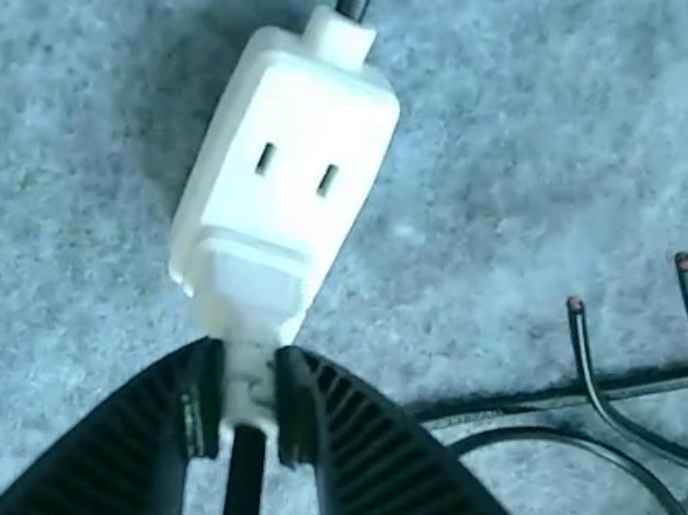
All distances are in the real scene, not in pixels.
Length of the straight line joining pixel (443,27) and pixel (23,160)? About 78 millimetres.
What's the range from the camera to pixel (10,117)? Pixel (10,117) sits about 127 millimetres away.
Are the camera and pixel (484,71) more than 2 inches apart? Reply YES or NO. YES
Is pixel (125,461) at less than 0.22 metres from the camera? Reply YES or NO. YES
